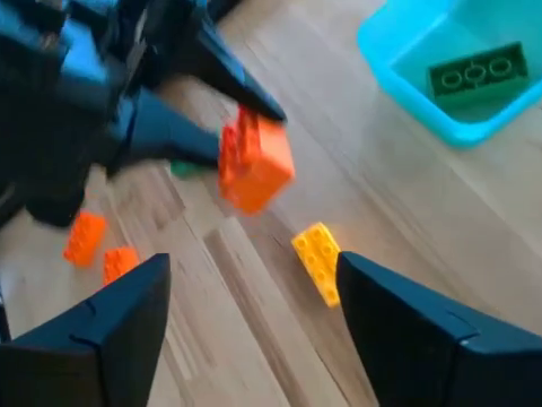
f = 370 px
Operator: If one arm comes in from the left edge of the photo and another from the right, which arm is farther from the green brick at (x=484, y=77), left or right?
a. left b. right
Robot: a
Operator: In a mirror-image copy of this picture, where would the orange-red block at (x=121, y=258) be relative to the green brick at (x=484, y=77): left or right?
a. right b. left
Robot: a
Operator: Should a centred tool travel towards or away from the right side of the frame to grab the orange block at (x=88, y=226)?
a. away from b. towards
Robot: a
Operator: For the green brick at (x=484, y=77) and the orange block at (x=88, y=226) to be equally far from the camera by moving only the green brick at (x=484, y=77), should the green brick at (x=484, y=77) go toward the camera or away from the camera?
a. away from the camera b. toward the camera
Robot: a
